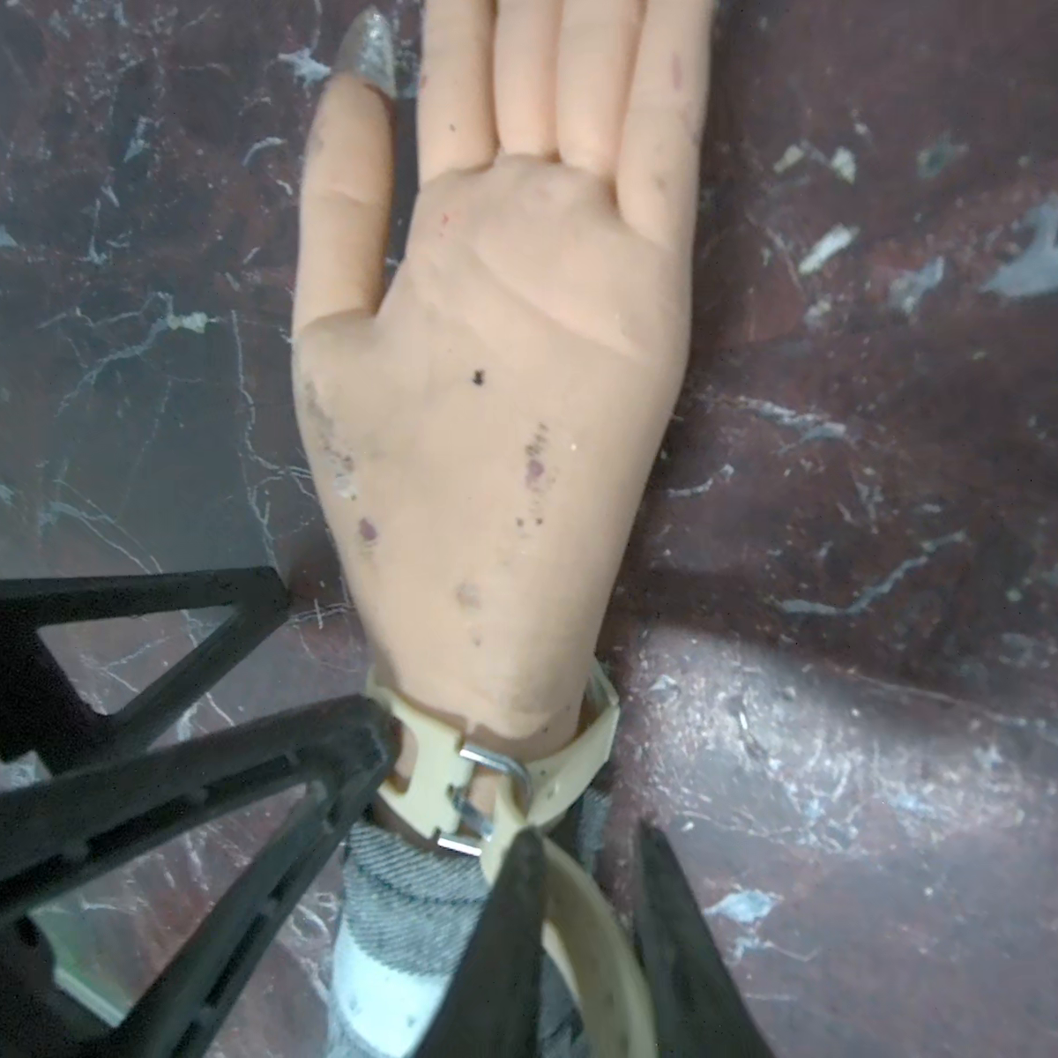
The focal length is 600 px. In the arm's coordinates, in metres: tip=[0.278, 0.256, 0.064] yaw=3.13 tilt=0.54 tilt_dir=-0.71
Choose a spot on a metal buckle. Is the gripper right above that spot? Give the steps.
Metal buckle: at (495, 762)
Spot straight below the gripper: (683, 719)
Error right in the picture ≈ -0.025 m
Error up in the picture ≈ 0.005 m, after correcting for the viewing angle (in raw pixels, the point is below the landing spot)
Picture right, in the arm's axes = (cos(yaw), sin(yaw)) = (cos(3.13), sin(3.13)) = (-1.000, 0.012)
Picture up, in the arm's axes = (-sin(yaw), cos(yaw)) = (-0.012, -1.000)
Move = error right * picture right + error up * picture up = -0.025 * (-1.000, 0.012) + 0.005 * (-0.012, -1.000) = (0.025, -0.005) m
Goal = tip + move = (0.278, 0.256) + (0.025, -0.005) = (0.303, 0.251) m
Distance to move = sqrt(0.025^2 + (-0.005)^2) = 0.025 m
Lined up (within 0.02 m)? 0.025 >= 0.02, so no
